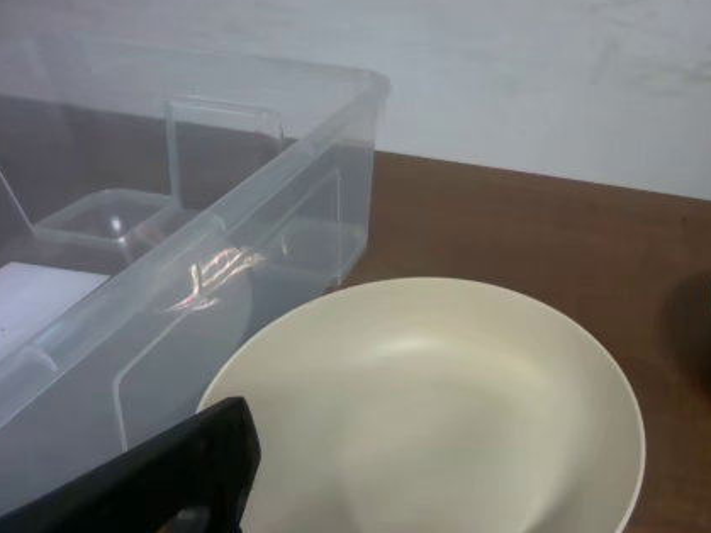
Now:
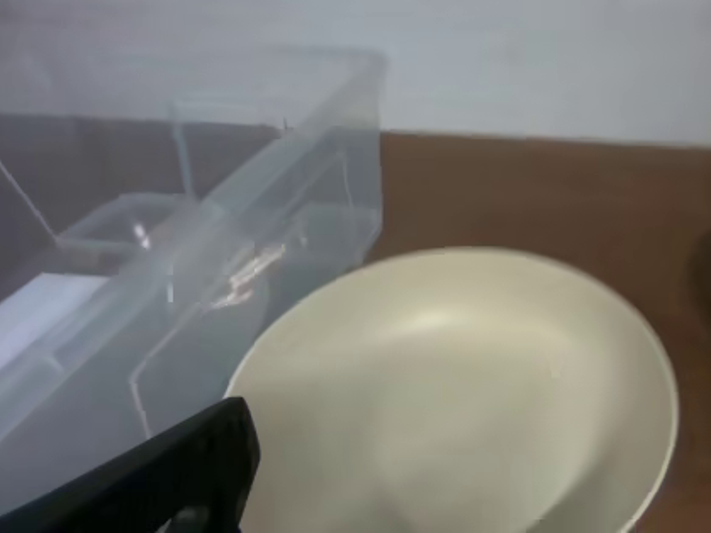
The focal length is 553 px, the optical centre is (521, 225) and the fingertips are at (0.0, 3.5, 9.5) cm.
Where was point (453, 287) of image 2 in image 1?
[435, 314]
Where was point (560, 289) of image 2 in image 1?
[538, 325]
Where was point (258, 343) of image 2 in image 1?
[239, 353]
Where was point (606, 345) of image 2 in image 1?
[579, 382]
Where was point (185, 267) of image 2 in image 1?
[180, 273]
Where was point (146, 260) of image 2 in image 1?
[143, 264]
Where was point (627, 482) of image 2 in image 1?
[593, 517]
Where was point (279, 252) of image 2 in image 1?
[263, 261]
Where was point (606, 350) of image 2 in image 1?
[579, 387]
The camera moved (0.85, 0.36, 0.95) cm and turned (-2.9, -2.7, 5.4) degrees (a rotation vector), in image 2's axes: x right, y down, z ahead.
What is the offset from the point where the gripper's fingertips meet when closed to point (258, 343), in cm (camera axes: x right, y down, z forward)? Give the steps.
Match in image 1: (239, 353)
Lens distortion: small
Without the rotation = (239, 353) rotated by (2.9, 2.7, -5.4) degrees = (285, 345)
Disparity in x = 285 - 258 = 27 px
Pixels from centre = 285 - 521 = -236 px
Depth = (focal length · move right - pixels from centre · move ahead) / disparity = (553 · 0.85 - (-236) · 0.95) / 27 = (470.05 - (-224.2)) / 27 = 694.25 / 27 = 25.7 cm
Right of the camera = (x - centre x) · depth / focal length = (258 - 521) · 25.7 / 553 = -12.2 cm
Down from the camera = (y - centre y) · depth / focal length = (343 - 225) · 25.7 / 553 = 5.5 cm
From the fingertips = (right, down, depth) - fingertips = (-12.2, 5.5, 25.7) - (0.0, 3.5, 9.5) = (-12.2, 2.0, 16.2) cm
Would the fingertips close on that exact spot? no
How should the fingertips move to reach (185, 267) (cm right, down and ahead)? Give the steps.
Match in image 1: (180, 273)
Lens distortion: small
Without the rotation = (180, 273) rotated by (2.9, 2.7, -5.4) degrees = (221, 274)
Disparity in x = 221 - 185 = 36 px
Pixels from centre = 221 - 521 = -300 px
Depth = (focal length · move right - pixels from centre · move ahead) / disparity = (553 · 0.85 - (-300) · 0.95) / 36 = (470.05 - (-285)) / 36 = 755.05 / 36 = 21.0 cm
Right of the camera = (x - centre x) · depth / focal length = (185 - 521) · 21.0 / 553 = -12.8 cm
Down from the camera = (y - centre y) · depth / focal length = (267 - 225) · 21.0 / 553 = 1.6 cm
From the fingertips = (right, down, depth) - fingertips = (-12.8, 1.6, 21.0) - (0.0, 3.5, 9.5) = (-12.8, -1.9, 11.5) cm
Would the fingertips close on that exact spot? no
